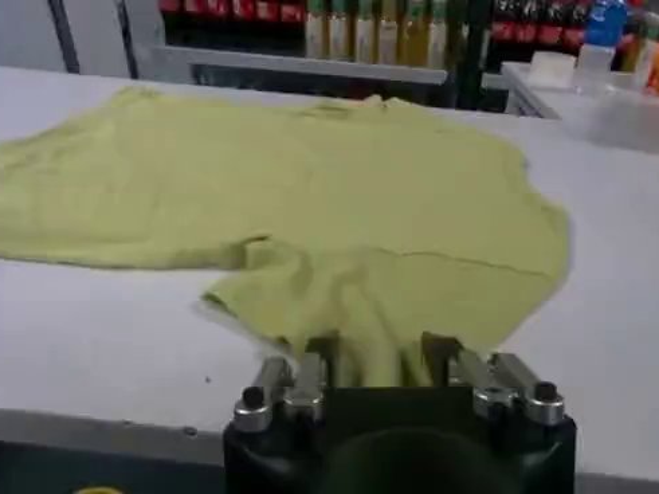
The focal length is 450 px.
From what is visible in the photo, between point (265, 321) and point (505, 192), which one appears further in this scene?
point (505, 192)

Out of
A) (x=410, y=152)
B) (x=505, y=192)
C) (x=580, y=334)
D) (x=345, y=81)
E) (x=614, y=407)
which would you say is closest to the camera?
(x=614, y=407)

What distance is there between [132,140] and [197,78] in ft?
3.832

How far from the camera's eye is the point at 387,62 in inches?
51.38

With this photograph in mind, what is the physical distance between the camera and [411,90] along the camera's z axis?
1.359 metres

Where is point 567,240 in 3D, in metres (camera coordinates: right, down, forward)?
(0.162, -0.004, 0.288)

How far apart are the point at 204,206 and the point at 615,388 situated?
0.264m

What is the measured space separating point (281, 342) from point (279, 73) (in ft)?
4.400

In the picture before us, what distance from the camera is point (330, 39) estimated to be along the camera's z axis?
130.0 cm

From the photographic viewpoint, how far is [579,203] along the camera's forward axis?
1.100 ft

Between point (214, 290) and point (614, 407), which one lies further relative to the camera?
point (214, 290)

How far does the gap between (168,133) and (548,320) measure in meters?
0.344

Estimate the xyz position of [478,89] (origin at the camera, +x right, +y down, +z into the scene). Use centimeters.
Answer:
(43.4, -45.9, 126.2)

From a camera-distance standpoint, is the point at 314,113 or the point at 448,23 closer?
the point at 314,113

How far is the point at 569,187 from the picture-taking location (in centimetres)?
35.7

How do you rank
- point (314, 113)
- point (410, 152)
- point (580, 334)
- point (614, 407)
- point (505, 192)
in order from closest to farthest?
point (614, 407) < point (580, 334) < point (505, 192) < point (410, 152) < point (314, 113)

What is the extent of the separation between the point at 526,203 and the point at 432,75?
1066 millimetres

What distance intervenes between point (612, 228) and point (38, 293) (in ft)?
1.183

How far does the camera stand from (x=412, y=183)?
347 millimetres

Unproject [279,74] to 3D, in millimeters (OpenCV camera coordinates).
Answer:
(-152, -538, 1417)

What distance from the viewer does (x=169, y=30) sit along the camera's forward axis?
1.414 metres

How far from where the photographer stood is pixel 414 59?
1287 millimetres

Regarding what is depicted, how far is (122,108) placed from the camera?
0.448 m
